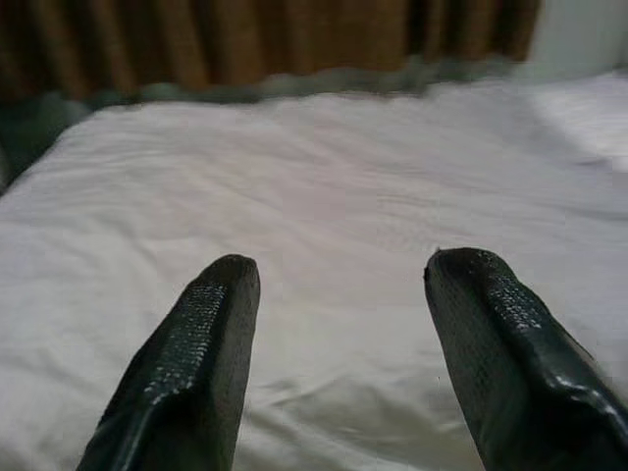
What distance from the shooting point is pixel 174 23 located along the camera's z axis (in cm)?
93.9

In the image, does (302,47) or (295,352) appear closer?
(295,352)

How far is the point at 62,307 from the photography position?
0.498 meters

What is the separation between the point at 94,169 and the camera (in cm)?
84.7

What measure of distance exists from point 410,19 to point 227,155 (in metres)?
0.625

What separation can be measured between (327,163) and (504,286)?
79.3 cm

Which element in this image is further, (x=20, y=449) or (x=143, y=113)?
(x=143, y=113)

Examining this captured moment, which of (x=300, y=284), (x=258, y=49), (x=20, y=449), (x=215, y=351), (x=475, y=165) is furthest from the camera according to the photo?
(x=258, y=49)

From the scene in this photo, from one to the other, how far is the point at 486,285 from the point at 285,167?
30.89 inches

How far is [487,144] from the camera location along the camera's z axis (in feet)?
2.879

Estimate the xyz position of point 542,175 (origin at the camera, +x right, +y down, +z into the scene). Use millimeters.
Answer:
(454, -118, 794)

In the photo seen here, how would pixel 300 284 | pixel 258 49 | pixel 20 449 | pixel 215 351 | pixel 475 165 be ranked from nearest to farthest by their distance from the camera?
pixel 215 351
pixel 20 449
pixel 300 284
pixel 475 165
pixel 258 49

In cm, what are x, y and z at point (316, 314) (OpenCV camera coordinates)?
(-0.1, 10.0, 48.9)

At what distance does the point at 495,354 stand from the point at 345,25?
1.117 m

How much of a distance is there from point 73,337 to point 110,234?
208 mm

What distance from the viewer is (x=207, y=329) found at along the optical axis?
0.066 m

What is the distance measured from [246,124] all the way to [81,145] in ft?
1.282

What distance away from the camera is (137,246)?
0.599 m

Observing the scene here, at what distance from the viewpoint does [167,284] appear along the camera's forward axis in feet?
1.747

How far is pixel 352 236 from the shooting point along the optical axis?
62.3cm

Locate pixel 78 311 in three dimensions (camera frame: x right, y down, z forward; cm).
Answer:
(-30.0, 9.8, 49.3)

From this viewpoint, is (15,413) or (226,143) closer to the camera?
(15,413)

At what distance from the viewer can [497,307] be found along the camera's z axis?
0.069m
